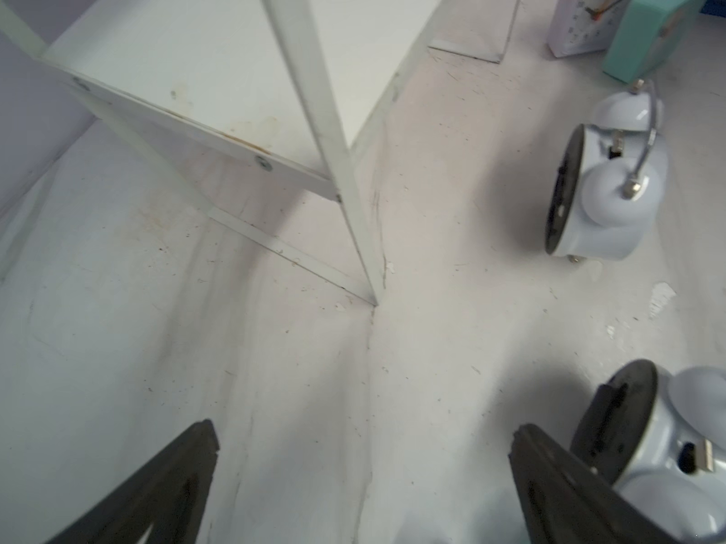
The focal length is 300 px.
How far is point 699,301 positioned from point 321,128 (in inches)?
11.87

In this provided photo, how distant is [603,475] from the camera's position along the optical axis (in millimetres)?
147

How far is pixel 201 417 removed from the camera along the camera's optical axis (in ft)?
0.843

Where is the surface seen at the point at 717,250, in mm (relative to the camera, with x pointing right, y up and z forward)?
(277, 15, 233)

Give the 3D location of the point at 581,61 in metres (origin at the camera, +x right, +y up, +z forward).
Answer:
(0.229, 0.206, 0.313)

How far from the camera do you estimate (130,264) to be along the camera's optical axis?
320 millimetres

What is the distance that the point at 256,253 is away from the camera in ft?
0.983

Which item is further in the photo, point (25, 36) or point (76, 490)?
point (76, 490)

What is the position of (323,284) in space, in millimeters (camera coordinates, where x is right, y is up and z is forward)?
(-36, -11, 278)

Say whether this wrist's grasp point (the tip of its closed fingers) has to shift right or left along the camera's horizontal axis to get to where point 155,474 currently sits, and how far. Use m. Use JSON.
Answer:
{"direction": "left", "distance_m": 0.051}

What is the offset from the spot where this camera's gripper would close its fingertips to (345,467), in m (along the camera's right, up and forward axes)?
(-0.015, -0.086, 0.131)

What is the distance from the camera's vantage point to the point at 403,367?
0.797 ft

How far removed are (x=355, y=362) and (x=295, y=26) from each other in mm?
220

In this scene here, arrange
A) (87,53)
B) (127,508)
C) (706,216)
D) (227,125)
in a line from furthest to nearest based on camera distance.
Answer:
(706,216), (87,53), (227,125), (127,508)

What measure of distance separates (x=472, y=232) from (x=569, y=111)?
15.9 centimetres

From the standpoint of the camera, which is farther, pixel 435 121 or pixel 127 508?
pixel 435 121

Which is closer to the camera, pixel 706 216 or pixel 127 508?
pixel 127 508

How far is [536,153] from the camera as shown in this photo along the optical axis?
28.6 cm

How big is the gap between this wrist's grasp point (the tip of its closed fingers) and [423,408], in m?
0.150

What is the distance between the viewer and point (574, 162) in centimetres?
19.6

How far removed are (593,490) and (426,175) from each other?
0.268 meters

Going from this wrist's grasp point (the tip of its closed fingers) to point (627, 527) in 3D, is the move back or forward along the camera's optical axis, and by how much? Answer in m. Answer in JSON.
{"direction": "back", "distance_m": 0.038}

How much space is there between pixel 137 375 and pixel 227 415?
0.318ft

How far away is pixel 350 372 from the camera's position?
9.80 inches

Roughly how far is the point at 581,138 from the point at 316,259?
0.217m

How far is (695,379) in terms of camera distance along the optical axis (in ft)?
0.434

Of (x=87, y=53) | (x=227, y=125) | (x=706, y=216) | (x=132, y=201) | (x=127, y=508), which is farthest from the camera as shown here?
(x=132, y=201)
